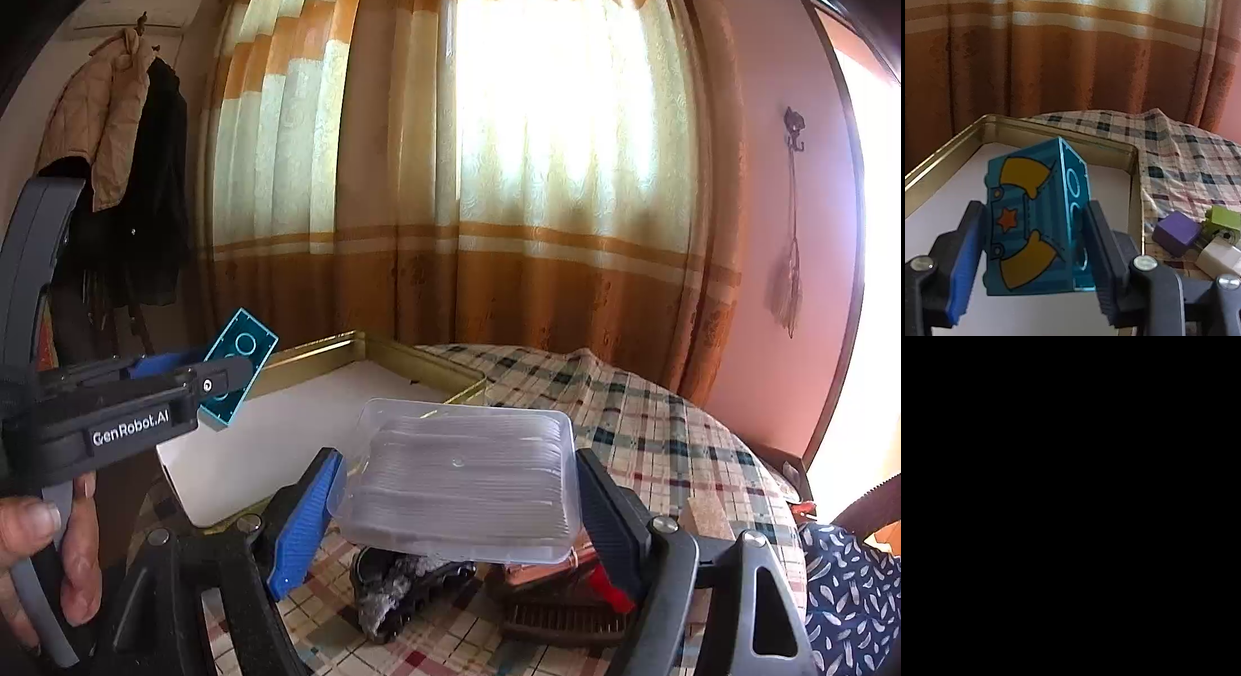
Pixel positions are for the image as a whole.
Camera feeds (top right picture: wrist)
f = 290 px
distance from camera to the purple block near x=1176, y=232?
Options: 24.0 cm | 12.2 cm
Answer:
24.0 cm
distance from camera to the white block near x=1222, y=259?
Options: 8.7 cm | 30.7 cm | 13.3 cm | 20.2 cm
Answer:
20.2 cm
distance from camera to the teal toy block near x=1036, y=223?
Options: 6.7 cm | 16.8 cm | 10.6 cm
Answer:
10.6 cm
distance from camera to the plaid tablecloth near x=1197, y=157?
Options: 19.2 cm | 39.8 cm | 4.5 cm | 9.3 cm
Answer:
39.8 cm
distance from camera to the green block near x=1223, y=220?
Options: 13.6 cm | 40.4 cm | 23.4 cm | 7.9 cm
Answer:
23.4 cm
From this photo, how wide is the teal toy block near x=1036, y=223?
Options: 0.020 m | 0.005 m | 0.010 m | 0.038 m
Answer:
0.038 m
